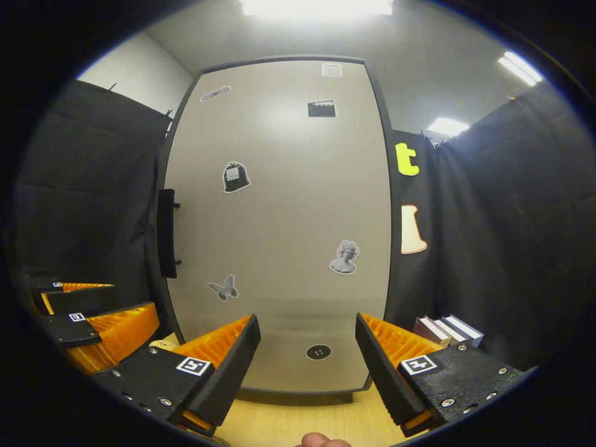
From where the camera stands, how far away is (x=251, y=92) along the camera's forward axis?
11.14 inches

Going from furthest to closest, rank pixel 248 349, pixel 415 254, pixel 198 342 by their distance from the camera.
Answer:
1. pixel 415 254
2. pixel 248 349
3. pixel 198 342

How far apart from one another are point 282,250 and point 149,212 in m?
0.953

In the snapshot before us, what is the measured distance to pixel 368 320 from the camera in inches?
5.35

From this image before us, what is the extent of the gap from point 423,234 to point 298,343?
0.837m

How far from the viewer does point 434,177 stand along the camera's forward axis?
0.881 metres

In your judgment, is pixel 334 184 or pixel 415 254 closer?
pixel 334 184

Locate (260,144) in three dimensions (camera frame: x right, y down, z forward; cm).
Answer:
(-5.8, -13.6, 27.6)

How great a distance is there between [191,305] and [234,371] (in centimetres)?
24.8

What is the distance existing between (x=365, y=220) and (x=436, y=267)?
781 mm

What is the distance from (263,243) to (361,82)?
36.7 centimetres

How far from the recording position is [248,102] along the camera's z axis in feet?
0.926

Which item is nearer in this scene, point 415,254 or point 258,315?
point 258,315

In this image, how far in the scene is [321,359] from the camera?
0.260 metres

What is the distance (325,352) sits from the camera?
260mm

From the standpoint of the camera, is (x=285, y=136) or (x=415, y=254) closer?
(x=285, y=136)

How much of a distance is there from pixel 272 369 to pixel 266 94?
1.850 ft

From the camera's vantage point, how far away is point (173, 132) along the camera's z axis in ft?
0.959

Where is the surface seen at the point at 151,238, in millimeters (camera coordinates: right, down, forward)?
(-742, 77, 801)

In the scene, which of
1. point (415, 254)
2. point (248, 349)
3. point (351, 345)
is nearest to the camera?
point (248, 349)

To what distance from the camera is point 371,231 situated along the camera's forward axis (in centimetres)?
25.8

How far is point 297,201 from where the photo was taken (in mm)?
269

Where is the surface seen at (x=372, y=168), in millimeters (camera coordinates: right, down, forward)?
(106, -90, 260)
